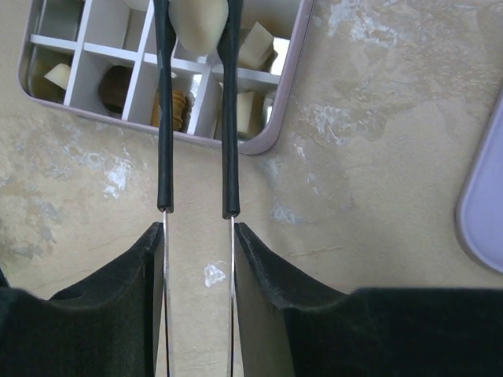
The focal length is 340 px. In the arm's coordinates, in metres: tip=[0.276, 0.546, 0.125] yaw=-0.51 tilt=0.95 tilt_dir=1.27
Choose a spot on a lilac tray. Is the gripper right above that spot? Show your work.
Lilac tray: pixel (494, 206)
Going straight down, the gripper lands at: (242, 218)
Offset right in the picture ~ 0.157 m
Offset up in the picture ~ 0.009 m
Picture right, in the arm's axes = (cos(yaw), sin(yaw)) = (cos(-0.51), sin(-0.51)) = (0.873, -0.488)
Picture up, in the arm's axes = (-sin(yaw), cos(yaw)) = (0.488, 0.873)
Move = offset right * picture right + offset up * picture up = 0.157 * (0.873, -0.488) + 0.009 * (0.488, 0.873) = (0.141, -0.069) m
New position = tip + move = (0.276, 0.546) + (0.141, -0.069) = (0.417, 0.477) m
Length of the move = sqrt(0.141**2 + (-0.069)**2) = 0.157 m
Lined up (within 0.02 m)? 0.157 >= 0.02, so no
